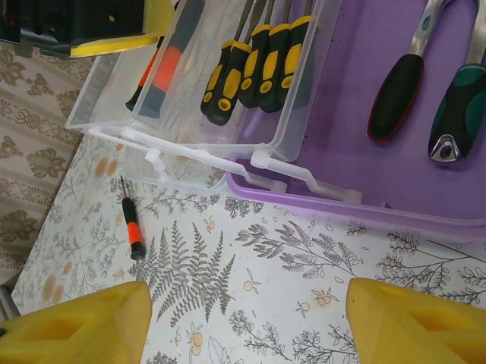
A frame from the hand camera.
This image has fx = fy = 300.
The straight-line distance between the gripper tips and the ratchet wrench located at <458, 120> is 16.0 centimetres.
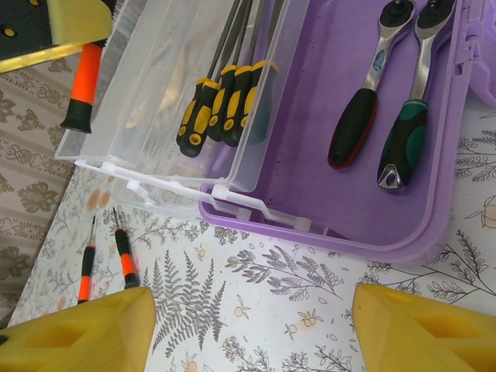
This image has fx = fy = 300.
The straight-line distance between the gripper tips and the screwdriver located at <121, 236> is 34.0 centimetres.
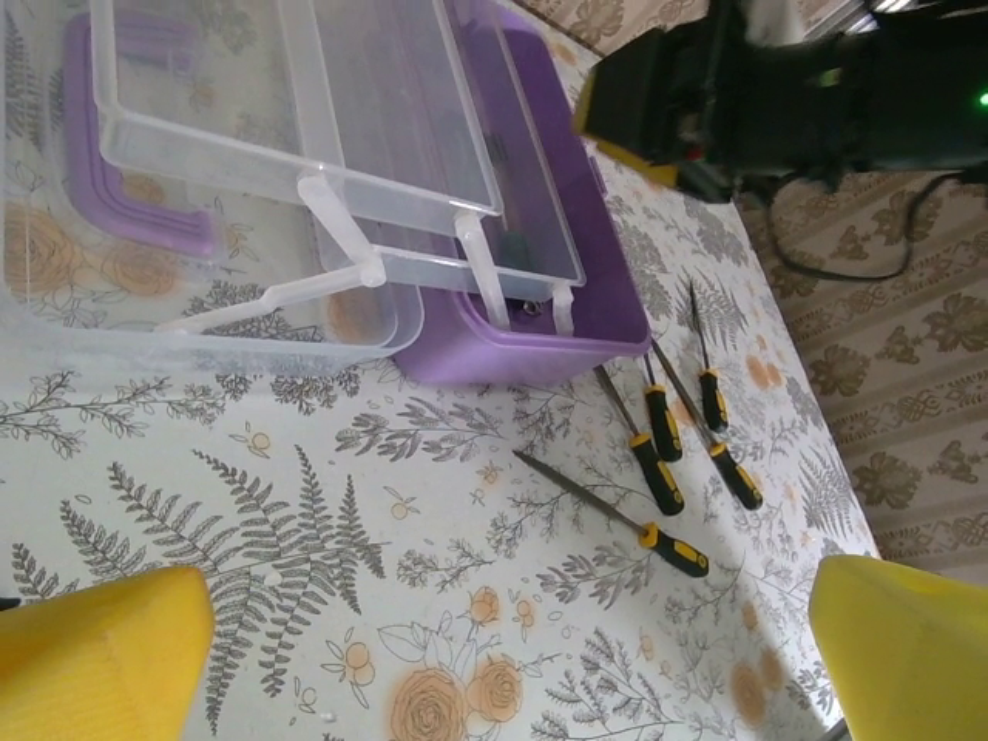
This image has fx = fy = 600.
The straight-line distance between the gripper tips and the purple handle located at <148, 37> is 34.3 centimetres.
